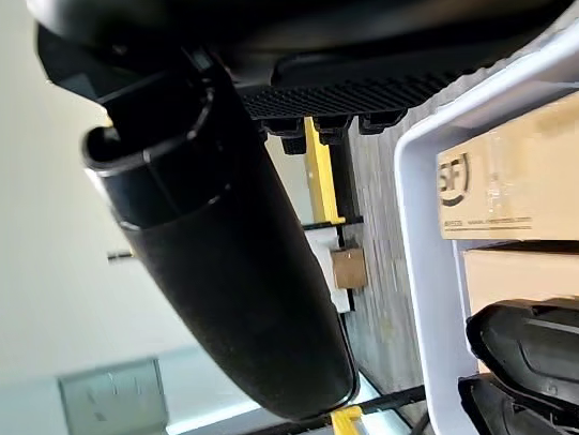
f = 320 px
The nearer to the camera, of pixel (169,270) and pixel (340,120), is pixel (169,270).
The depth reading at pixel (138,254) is 6.5 cm.
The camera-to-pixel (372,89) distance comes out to 7.3 cm.
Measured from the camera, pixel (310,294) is 7.3 cm away.
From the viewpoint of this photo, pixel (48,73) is 5.6 cm away.
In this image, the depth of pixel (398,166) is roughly 54.1 cm.
